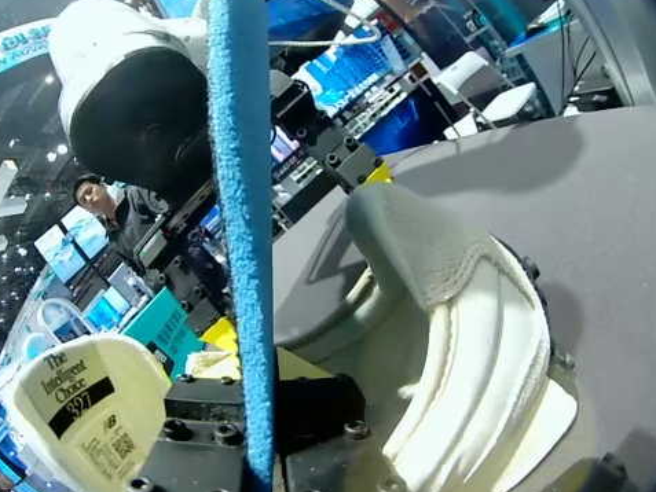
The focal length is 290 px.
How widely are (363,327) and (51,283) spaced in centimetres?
762.4

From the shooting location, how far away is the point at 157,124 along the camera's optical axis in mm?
104

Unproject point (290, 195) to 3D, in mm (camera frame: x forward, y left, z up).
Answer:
(2346, 299, 411)

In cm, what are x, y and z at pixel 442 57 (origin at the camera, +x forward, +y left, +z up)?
(366.9, -195.9, 293.7)

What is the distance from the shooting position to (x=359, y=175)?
132 mm

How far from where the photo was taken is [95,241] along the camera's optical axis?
16.391 feet

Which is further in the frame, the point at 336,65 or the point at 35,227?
the point at 35,227

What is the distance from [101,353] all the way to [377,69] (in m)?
2.687

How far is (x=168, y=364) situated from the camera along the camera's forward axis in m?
0.378

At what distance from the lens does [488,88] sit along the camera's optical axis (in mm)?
1632

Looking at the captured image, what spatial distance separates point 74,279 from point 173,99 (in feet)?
24.172

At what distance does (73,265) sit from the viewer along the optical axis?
473.0 cm

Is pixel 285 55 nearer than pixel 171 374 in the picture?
No

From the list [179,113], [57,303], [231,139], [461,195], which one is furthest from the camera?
[57,303]

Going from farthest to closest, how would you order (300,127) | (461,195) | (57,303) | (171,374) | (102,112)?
1. (57,303)
2. (171,374)
3. (461,195)
4. (300,127)
5. (102,112)

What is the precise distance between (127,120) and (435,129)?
108.59 inches

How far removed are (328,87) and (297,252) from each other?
2106 mm

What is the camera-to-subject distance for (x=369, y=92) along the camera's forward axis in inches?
90.81

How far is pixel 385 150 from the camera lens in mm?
2371

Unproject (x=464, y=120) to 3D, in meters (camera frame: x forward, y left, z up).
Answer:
(2.414, -1.363, 1.183)

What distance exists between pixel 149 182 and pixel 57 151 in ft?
21.463

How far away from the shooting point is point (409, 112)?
2.340 meters

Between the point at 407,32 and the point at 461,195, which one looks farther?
the point at 407,32
